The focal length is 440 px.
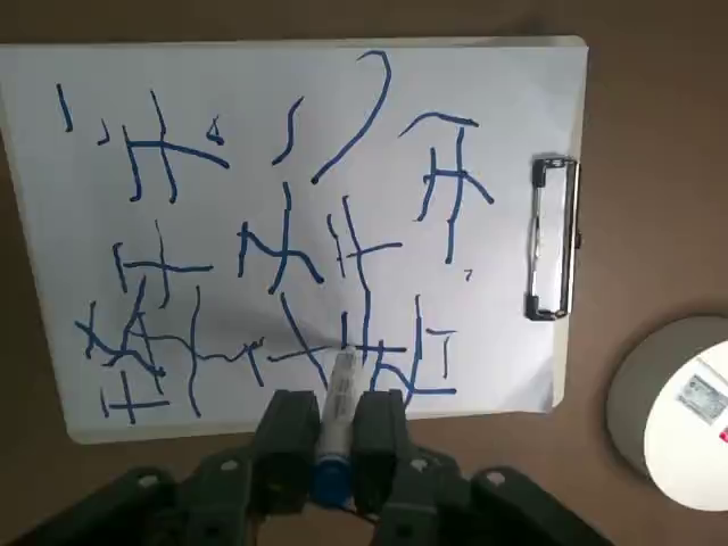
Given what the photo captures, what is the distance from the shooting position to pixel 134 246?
24.1cm

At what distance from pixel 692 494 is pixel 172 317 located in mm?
333

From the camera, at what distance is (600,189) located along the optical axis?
0.845 feet

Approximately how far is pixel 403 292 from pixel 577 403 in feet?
0.464

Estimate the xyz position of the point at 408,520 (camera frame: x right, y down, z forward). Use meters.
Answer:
(0.008, 0.046, 0.083)

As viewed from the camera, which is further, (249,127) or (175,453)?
(175,453)

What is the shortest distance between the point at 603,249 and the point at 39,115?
0.322 meters

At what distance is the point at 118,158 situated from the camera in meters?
0.231

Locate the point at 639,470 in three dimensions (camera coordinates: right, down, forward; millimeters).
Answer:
(172, 122, 276)

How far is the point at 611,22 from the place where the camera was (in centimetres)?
23.8

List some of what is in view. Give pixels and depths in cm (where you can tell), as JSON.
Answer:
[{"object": "metal clip", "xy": [553, 240], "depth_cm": 25.7}, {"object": "blue pen", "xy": [338, 393]}]

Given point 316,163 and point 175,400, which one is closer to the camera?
point 316,163

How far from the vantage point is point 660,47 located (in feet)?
0.796

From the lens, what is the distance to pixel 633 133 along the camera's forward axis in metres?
0.252

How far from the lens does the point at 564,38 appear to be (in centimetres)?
23.6

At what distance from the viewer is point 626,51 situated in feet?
0.793

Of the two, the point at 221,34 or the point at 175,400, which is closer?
the point at 221,34

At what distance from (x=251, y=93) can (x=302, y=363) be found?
0.153 meters
